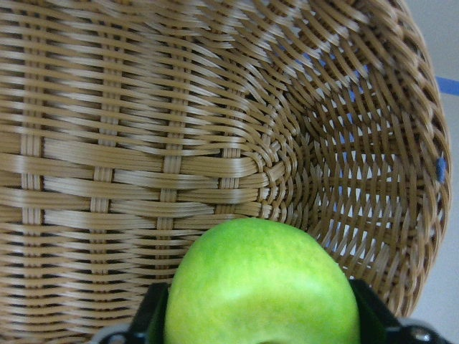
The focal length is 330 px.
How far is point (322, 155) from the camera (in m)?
0.207
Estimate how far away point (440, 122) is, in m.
0.156
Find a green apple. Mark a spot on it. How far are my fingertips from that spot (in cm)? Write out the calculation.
Where the fingertips would meet: pixel (256, 294), depth ≈ 16.0 cm
Green apple: pixel (255, 282), depth ≈ 11.9 cm
Ahead = object depth - fingertip depth = 11.9 - 16.0 = -4.1 cm
Right of the fingertips ≈ -0.3 cm
Down from the fingertips ≈ -1.9 cm
Distance = sqrt(ahead^2 + right^2 + down^2) = sqrt((-4.1)^2 + (-0.3)^2 + (-1.9)^2) = 4.5 cm
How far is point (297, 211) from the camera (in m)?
0.212
